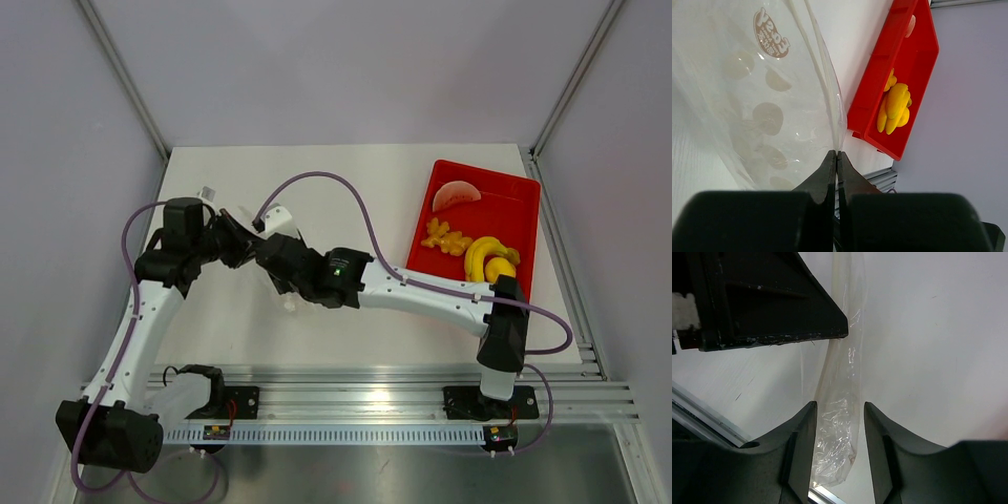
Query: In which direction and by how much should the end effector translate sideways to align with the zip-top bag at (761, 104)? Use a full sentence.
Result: Lining my fingers up with the zip-top bag at (761, 104) takes a sideways move of 13 centimetres left.
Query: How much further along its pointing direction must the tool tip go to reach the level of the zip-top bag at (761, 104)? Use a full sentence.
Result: In the gripper's forward direction, the gap from the tips to the zip-top bag at (761, 104) measures 16 centimetres.
